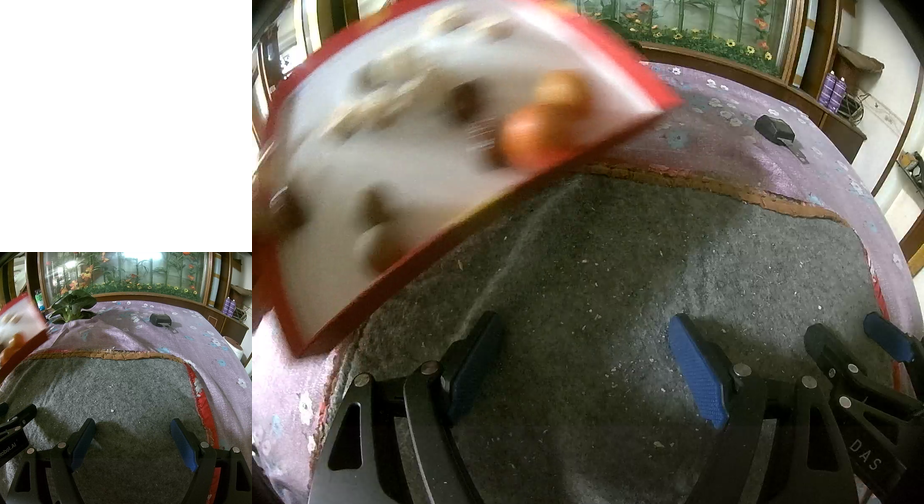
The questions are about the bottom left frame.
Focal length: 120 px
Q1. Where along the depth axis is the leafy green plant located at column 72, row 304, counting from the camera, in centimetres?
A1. 29.1

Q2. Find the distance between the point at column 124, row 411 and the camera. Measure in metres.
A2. 0.124

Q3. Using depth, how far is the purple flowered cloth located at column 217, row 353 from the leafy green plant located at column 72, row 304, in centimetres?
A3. 41.4

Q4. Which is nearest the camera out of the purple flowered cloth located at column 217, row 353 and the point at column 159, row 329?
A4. purple flowered cloth located at column 217, row 353

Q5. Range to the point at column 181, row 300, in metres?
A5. 0.922

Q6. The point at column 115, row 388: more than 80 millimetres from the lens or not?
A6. Yes.

